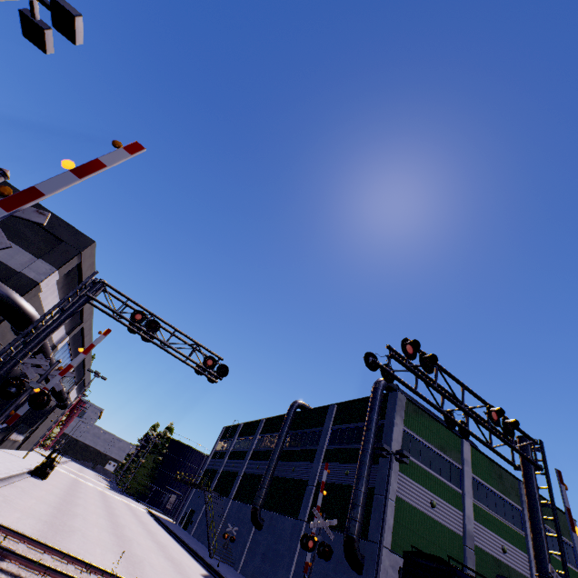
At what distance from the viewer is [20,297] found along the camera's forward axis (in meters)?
12.9

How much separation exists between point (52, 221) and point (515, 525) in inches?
1596

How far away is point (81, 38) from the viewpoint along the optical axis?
7.49 meters

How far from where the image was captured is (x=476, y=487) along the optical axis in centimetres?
2390

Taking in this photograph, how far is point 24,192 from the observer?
4711 mm

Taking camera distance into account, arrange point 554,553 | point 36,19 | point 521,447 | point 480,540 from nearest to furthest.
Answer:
point 36,19, point 554,553, point 521,447, point 480,540

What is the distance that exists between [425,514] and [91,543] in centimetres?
2015

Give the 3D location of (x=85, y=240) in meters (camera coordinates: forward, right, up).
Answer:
(16.07, -11.17, 2.66)

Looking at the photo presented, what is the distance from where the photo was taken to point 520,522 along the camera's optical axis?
24841 millimetres

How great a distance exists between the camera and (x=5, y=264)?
1397 centimetres

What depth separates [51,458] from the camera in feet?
86.0

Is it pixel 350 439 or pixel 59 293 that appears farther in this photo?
pixel 350 439

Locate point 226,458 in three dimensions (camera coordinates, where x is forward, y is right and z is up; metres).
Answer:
(43.96, -9.39, -25.70)

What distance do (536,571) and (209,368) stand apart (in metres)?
14.0

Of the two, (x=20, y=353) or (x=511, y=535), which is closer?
(x=20, y=353)

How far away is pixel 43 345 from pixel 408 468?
81.3 feet

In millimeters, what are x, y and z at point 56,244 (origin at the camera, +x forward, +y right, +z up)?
(15487, -12308, 2372)

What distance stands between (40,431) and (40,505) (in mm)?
32074

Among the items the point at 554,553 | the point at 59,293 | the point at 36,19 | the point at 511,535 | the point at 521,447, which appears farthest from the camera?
the point at 511,535

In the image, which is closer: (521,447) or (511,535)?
(521,447)

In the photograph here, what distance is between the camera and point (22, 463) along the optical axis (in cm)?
2550

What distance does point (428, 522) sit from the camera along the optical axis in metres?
19.9

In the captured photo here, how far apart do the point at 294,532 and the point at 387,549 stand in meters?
8.92
